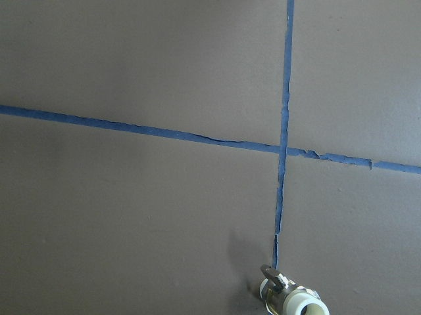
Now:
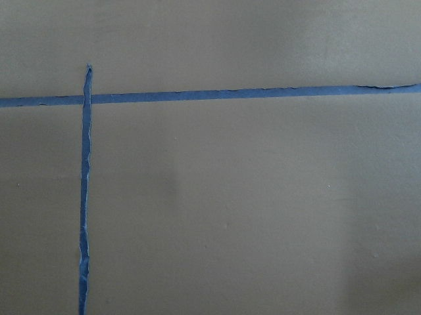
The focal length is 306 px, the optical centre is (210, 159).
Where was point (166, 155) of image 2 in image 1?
[0, 166]
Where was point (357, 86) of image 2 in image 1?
[193, 134]
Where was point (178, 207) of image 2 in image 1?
[1, 216]
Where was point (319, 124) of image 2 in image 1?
[152, 161]
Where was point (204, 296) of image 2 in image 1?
[7, 304]
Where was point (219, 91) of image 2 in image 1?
[67, 116]
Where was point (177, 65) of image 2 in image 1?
[33, 85]
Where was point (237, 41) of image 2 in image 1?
[95, 74]
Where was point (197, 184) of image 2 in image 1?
[25, 197]
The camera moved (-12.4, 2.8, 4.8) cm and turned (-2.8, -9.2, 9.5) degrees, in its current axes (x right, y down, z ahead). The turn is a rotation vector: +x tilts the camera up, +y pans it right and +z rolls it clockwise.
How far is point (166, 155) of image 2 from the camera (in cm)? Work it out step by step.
In image 1: (0, 166)
Lens distortion: small
Without the rotation = (0, 166) rotated by (2.8, 9.2, -9.5) degrees = (68, 179)
Disparity in x = 68 - 166 = -98 px
Pixels from centre = 68 - 210 = -142 px
Depth = (focal length * move right - pixels from centre * move ahead) / disparity = (306 * (-12.4) - (-142) * 4.8) / (-98) = (-3794.4 - (-681.6)) / (-98) = -3112.8 / (-98) = 31.8 cm
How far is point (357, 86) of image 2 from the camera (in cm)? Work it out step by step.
In image 1: (193, 134)
Lens distortion: small
Without the rotation = (193, 134) rotated by (2.8, 9.2, -9.5) degrees = (237, 118)
Disparity in x = 237 - 357 = -120 px
Pixels from centre = 237 - 210 = 27 px
Depth = (focal length * move right - pixels from centre * move ahead) / disparity = (306 * (-12.4) - 27 * 4.8) / (-120) = (-3794.4 - 129.6) / (-120) = -3924 / (-120) = 32.7 cm
